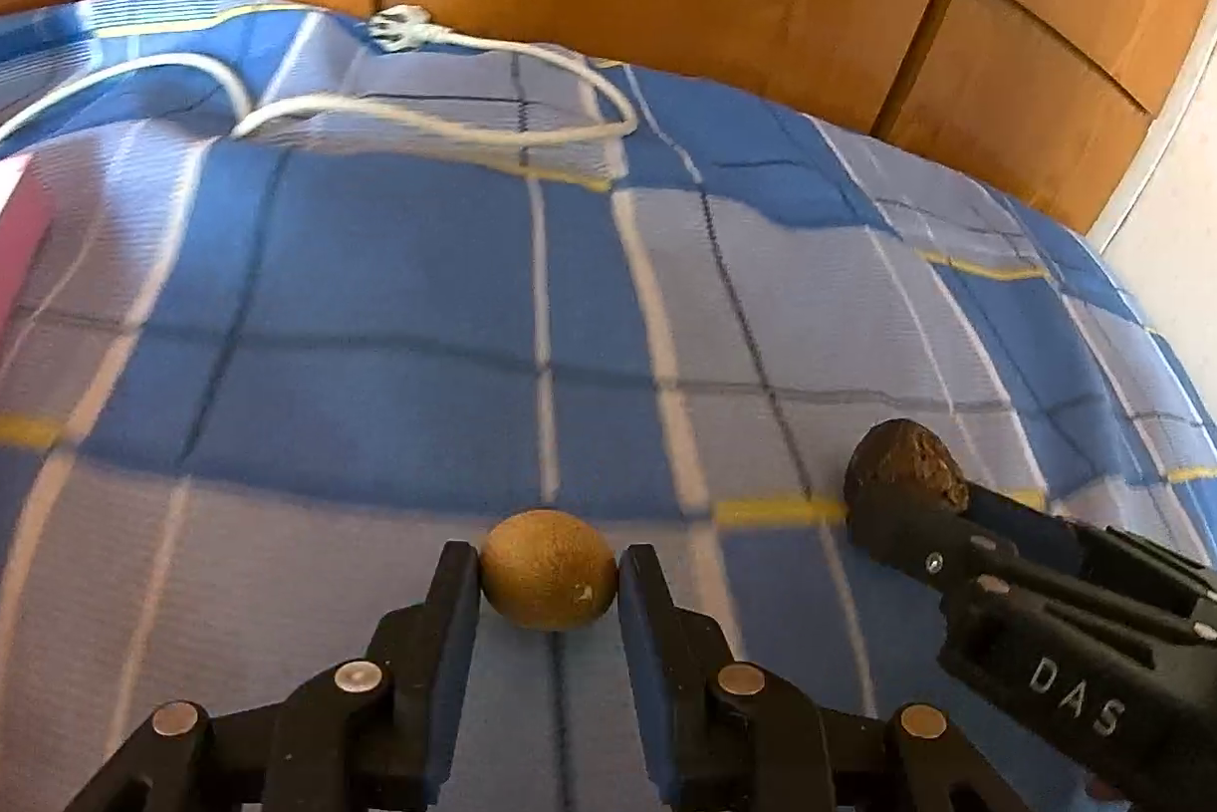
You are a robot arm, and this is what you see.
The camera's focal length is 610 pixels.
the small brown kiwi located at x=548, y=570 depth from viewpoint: 106 millimeters
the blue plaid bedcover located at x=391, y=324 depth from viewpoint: 176 millimeters
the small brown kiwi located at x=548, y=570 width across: 25 millimeters
